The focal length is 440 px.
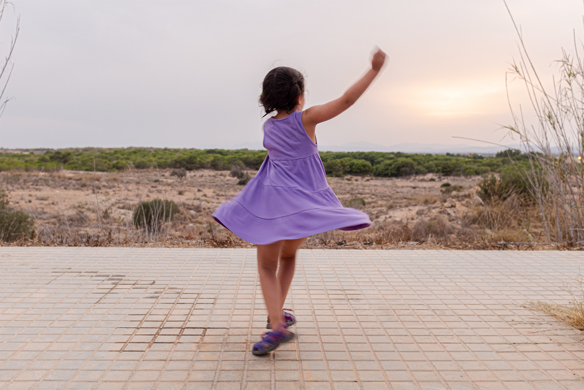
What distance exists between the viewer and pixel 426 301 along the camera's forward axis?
11.8 ft

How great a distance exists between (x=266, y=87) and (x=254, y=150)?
210 feet

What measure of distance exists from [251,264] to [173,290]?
1.10m

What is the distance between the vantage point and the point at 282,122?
2.58 meters

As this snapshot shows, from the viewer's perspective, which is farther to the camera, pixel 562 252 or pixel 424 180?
pixel 424 180

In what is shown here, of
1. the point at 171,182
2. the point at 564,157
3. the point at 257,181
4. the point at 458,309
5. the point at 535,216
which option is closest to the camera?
the point at 257,181

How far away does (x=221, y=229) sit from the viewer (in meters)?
8.36

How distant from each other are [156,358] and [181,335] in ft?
1.10

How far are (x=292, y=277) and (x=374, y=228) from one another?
587 centimetres

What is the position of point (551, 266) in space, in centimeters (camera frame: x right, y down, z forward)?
(280, 77, 472)

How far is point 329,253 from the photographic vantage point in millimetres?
5285

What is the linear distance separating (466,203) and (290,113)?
13.1 meters

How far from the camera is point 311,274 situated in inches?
171

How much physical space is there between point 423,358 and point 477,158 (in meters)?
53.6

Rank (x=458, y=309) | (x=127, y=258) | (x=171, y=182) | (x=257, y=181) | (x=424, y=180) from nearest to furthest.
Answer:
1. (x=257, y=181)
2. (x=458, y=309)
3. (x=127, y=258)
4. (x=171, y=182)
5. (x=424, y=180)

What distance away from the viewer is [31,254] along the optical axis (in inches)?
194

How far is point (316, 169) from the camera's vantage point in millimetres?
2615

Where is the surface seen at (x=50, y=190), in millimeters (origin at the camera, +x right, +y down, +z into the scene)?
(-11769, -208, 21328)

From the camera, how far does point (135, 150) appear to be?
72938 mm

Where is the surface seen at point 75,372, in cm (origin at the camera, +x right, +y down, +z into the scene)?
(-116, 95, 234)

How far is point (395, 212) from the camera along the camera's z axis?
16000 millimetres

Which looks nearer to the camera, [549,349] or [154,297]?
[549,349]

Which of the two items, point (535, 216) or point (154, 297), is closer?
point (154, 297)
